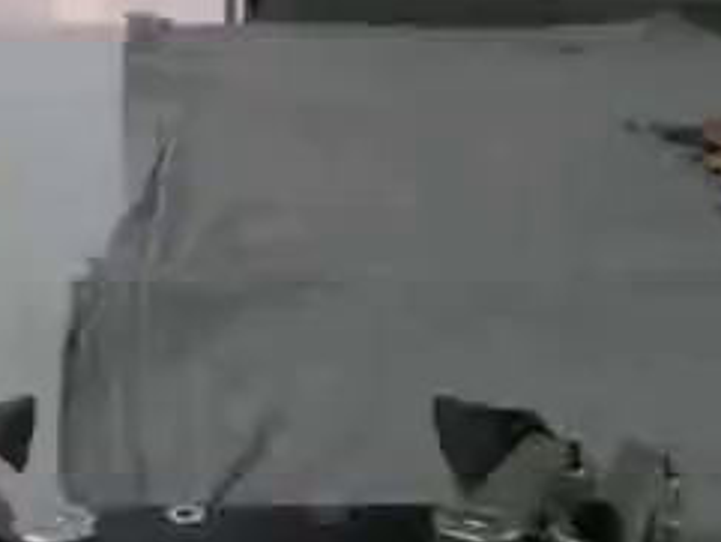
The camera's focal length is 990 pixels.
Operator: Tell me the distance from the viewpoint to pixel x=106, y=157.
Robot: 17.2 inches.
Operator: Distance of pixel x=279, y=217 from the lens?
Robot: 15.9 inches.
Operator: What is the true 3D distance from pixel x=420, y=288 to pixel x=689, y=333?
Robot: 3.5 inches.
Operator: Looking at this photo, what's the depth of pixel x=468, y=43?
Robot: 25.2 inches.
